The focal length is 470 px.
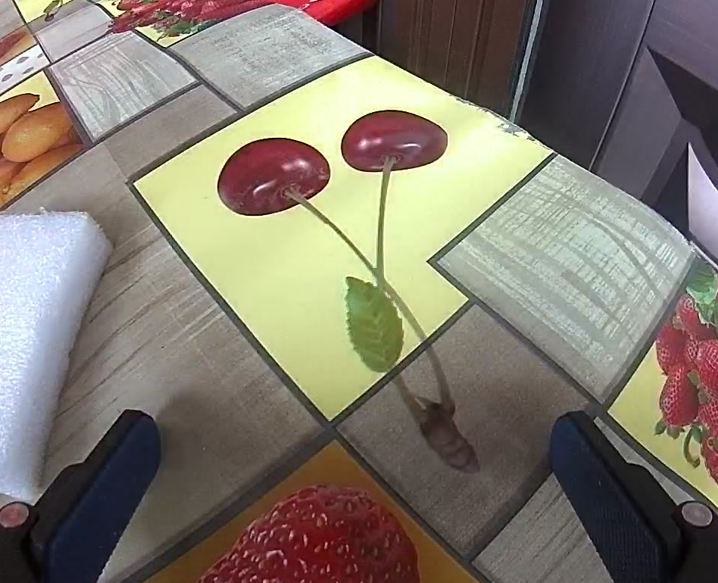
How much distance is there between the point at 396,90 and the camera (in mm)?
173

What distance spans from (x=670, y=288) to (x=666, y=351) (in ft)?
0.071

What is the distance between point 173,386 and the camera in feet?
0.361

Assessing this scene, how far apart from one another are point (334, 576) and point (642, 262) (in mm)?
121

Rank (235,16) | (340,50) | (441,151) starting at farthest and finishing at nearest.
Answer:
(235,16) > (340,50) > (441,151)

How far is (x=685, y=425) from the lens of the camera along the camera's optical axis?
0.329 feet

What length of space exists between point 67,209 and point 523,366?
6.25 inches

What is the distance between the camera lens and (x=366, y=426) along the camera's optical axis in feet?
0.341

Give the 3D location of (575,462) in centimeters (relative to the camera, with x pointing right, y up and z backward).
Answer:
(4.6, -3.6, -8.6)

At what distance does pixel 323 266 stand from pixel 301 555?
0.246 ft

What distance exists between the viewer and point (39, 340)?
100 millimetres

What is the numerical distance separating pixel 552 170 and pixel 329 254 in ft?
0.268

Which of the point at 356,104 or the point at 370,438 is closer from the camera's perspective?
the point at 370,438

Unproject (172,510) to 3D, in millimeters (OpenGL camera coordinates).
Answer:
(-43, -51, -93)

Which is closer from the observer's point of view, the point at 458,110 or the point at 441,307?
the point at 441,307

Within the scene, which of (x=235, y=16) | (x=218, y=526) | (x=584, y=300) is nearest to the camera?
(x=218, y=526)

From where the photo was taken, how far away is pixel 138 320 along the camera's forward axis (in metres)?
0.121

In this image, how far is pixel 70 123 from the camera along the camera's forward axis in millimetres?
173

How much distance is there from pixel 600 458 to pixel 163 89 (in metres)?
0.207

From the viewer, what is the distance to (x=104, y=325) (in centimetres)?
12.0

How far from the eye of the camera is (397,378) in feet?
0.362

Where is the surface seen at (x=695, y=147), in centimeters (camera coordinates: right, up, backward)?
(37.3, 15.7, -40.0)

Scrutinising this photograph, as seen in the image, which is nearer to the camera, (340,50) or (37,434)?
(37,434)
